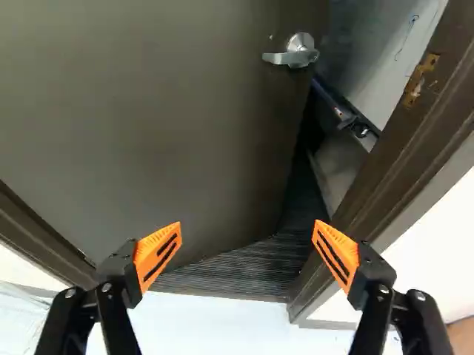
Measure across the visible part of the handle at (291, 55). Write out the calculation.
True span ≈ 7.5 cm
Opposite edges: (285, 45), (300, 68)
Span in the image = √((300 − 285)² + (68 − 45)²) = 27 px
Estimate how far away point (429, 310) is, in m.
0.089
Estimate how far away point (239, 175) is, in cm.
71.9
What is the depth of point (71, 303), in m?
0.093
